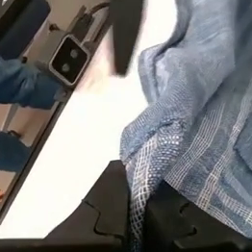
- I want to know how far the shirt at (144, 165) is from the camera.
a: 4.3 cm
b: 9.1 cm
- b: 9.1 cm
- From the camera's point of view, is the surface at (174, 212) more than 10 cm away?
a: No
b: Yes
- a: No
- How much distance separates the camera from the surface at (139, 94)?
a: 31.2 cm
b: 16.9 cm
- a: 31.2 cm
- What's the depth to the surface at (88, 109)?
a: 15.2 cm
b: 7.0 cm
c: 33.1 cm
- c: 33.1 cm
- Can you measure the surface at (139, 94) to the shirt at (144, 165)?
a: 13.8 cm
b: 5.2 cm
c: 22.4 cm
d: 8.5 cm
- c: 22.4 cm
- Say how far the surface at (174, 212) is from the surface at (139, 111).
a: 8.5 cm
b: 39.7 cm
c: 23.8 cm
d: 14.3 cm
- c: 23.8 cm
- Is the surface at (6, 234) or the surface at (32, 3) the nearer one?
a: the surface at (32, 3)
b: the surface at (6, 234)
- b: the surface at (6, 234)
